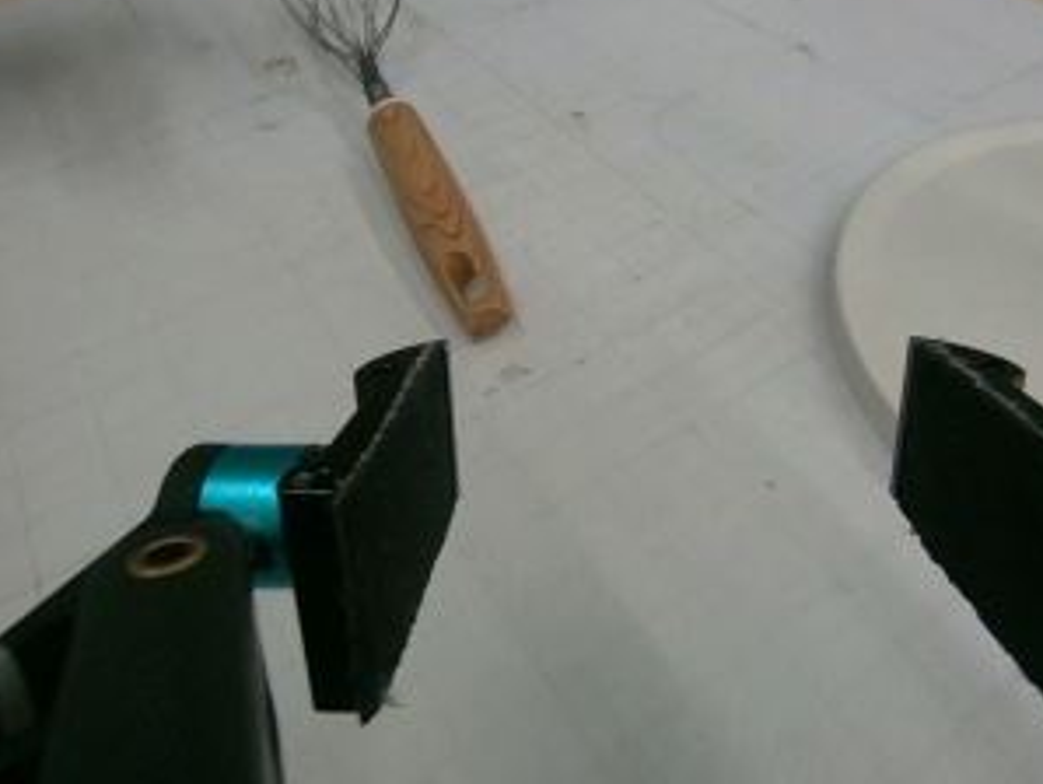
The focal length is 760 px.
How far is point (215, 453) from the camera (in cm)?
7.9
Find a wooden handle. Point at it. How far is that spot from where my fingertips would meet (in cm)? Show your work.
Where the fingertips would meet: at (657, 407), depth ≈ 11.2 cm
Wooden handle: at (442, 222), depth ≈ 25.4 cm
Ahead = object depth − fingertip depth = 25.4 − 11.2 = 14.2 cm
Right of the fingertips ≈ -6.0 cm
Down from the fingertips ≈ -5.4 cm
Straight-line distance = √(ahead² + right² + down²) = √(14.2² + (-6.0)² + (-5.4)²) = 16.3 cm
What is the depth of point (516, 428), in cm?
21.9
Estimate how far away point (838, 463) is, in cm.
20.7
